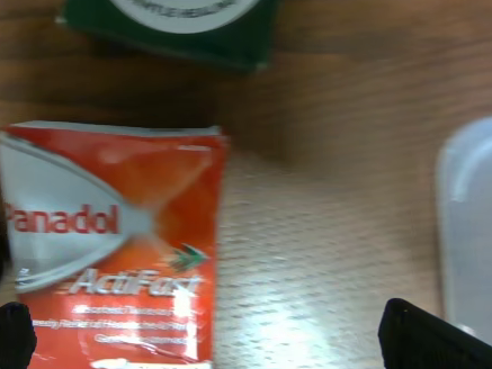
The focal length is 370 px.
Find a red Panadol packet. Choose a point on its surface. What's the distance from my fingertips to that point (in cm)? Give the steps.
Where the fingertips would meet: pixel (193, 320), depth ≈ 9.5 cm
Red Panadol packet: pixel (110, 188), depth ≈ 10.7 cm
Ahead = object depth − fingertip depth = 10.7 − 9.5 = 1.2 cm
Right of the fingertips ≈ -2.4 cm
Down from the fingertips ≈ -3.4 cm
Straight-line distance = √(ahead² + right² + down²) = √(1.2² + (-2.4)² + (-3.4)²) = 4.3 cm
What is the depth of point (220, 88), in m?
0.136
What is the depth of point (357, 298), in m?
0.151
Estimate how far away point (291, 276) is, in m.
0.150
